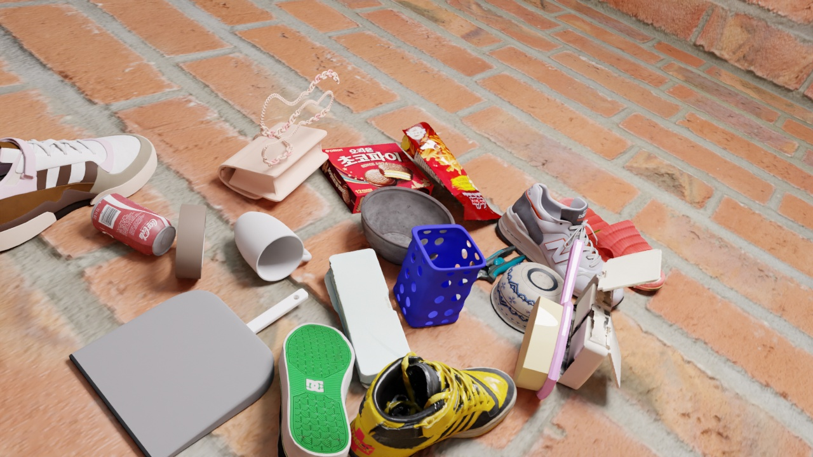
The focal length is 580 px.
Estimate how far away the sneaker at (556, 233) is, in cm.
93.4
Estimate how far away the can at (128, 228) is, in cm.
75.8
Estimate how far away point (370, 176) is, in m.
0.99
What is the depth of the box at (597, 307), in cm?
76.3
